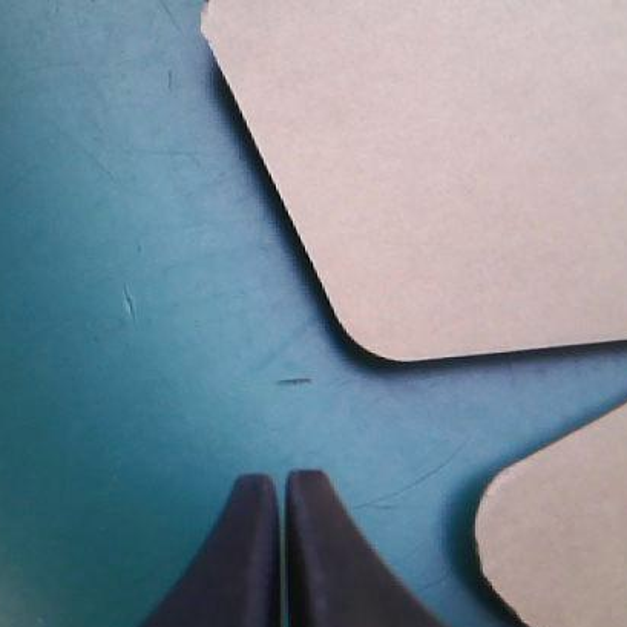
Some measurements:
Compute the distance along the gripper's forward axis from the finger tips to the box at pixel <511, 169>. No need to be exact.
12 cm
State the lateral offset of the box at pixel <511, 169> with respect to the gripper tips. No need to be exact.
right by 7 cm
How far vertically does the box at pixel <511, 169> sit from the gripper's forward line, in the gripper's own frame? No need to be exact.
up by 4 cm
